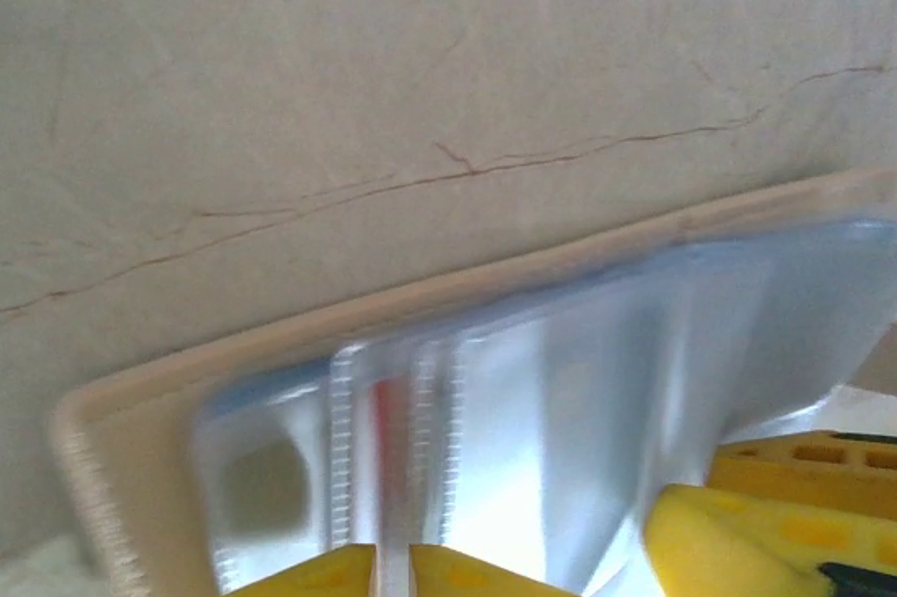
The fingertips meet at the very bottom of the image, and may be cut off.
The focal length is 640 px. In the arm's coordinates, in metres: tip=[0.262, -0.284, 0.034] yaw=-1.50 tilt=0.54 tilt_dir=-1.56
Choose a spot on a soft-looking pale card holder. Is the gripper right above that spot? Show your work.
Soft-looking pale card holder: at (121, 433)
Where the gripper would land: (358, 533)
Offset right in the picture: about -0.030 m
Offset up in the picture: about 0.027 m
Picture right, in the arm's axes = (cos(yaw), sin(yaw)) = (cos(-1.50), sin(-1.50)) = (0.071, -0.997)
Picture up, in the arm's axes = (-sin(yaw), cos(yaw)) = (0.997, 0.071)
Move = offset right * picture right + offset up * picture up = -0.030 * (0.071, -0.997) + 0.027 * (0.997, 0.071) = (0.025, 0.032) m
Goal = tip + move = (0.262, -0.284) + (0.025, 0.032) = (0.287, -0.252) m
Distance to move = sqrt(0.025^2 + 0.032^2) = 0.041 m
Lined up (within 0.02 m)? 0.041 >= 0.02, so no
